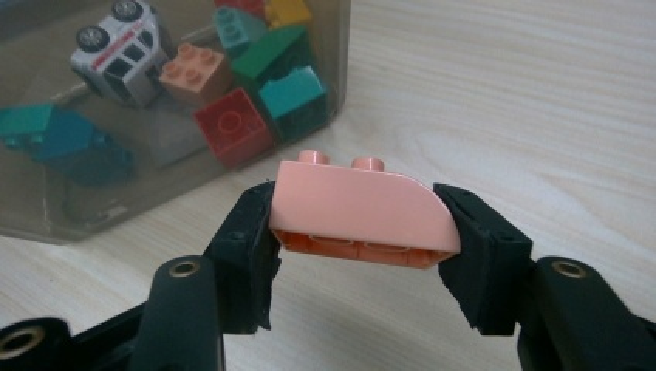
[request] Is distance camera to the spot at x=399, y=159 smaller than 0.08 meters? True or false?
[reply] false
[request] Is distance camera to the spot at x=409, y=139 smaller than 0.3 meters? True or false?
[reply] true
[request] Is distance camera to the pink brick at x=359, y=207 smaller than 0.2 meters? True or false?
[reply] true
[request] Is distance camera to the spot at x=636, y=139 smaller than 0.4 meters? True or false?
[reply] true
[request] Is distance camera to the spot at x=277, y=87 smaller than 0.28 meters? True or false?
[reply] true
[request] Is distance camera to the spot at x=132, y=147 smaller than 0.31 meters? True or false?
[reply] true
